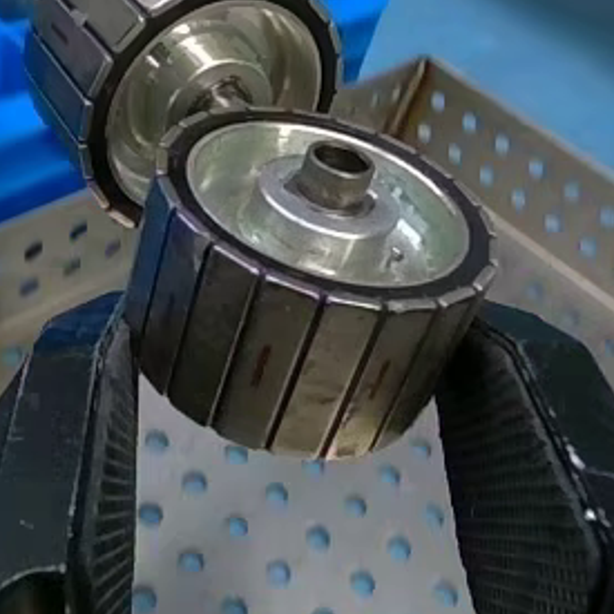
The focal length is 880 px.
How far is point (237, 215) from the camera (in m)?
0.084
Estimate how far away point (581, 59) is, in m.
0.427
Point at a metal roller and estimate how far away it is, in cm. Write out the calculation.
Location: (304, 282)
Opposite edges: (139, 242), (464, 330)
Size in pixels = sqrt((464 - 139)**2 + (330 - 242)**2) = 337 px
True size ~ 3.2 cm
Distance from the camera = focal length * true size / size in pixels = 880 * 3.2 / 337 = 8.4 cm
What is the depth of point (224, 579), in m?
0.201
